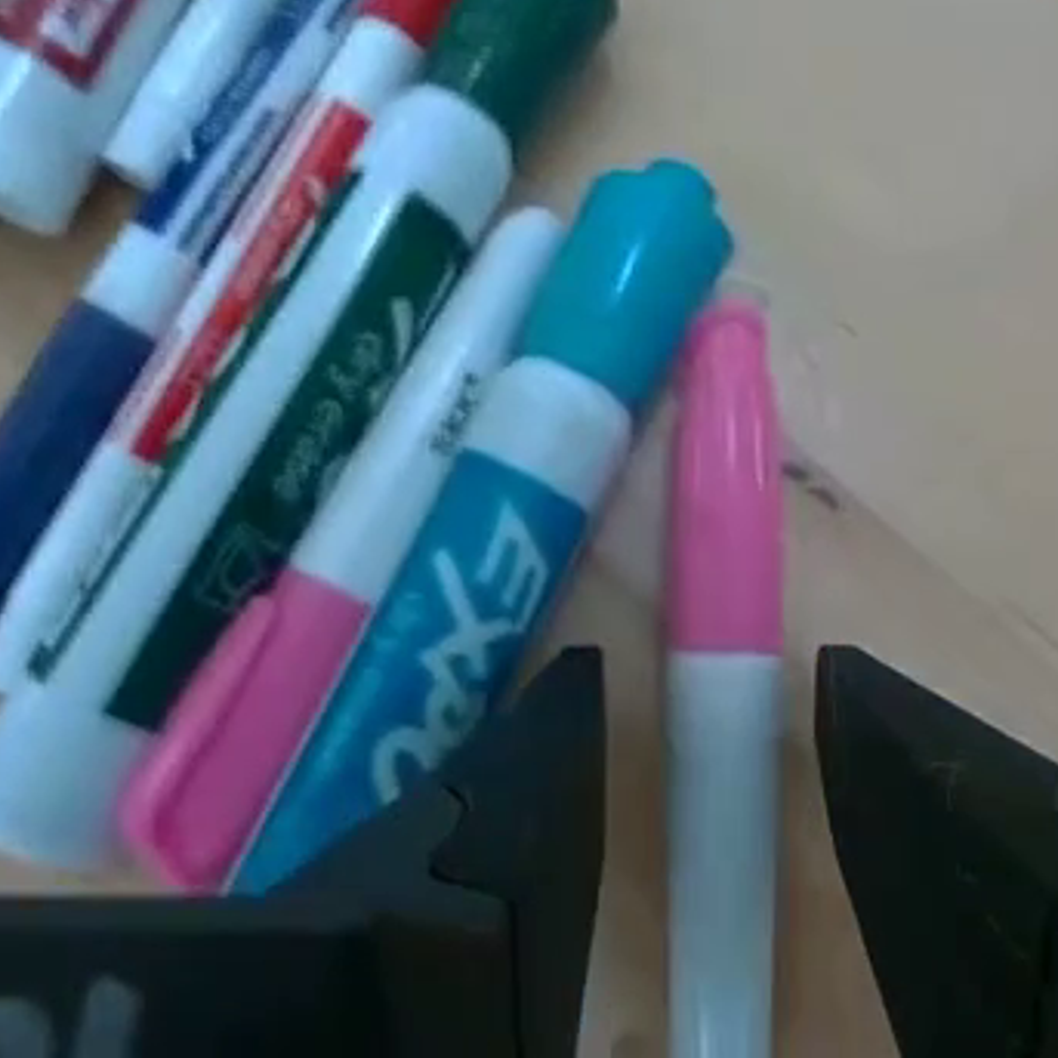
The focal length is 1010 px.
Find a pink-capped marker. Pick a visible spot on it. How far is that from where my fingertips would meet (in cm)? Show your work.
Where the fingertips would meet: pixel (712, 677), depth ≈ 10.9 cm
Pink-capped marker: pixel (723, 596), depth ≈ 10.5 cm
Forward = object depth - fingertip depth = 10.5 - 10.9 = -0.4 cm
Right of the fingertips ≈ 0.1 cm
Down from the fingertips ≈ -0.9 cm
Straight-line distance = √(forward² + right² + down²) = √((-0.4)² + 0.1² + (-0.9)²) = 1.0 cm
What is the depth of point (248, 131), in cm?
12.2
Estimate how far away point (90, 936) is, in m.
0.035
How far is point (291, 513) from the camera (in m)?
0.109
